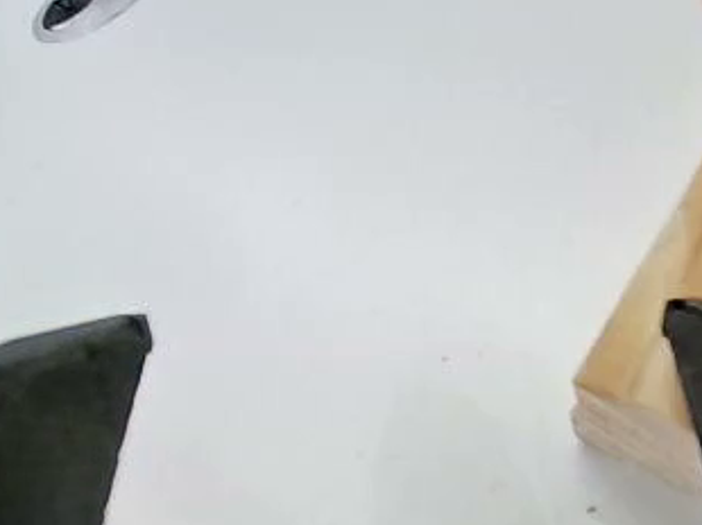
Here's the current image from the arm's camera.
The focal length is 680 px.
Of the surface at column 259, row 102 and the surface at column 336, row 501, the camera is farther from the surface at column 259, row 102.
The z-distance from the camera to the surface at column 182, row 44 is 290 mm.
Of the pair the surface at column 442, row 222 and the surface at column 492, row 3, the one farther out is the surface at column 492, row 3.
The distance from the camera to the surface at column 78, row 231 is 235 mm.
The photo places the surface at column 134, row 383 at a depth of 96 mm.
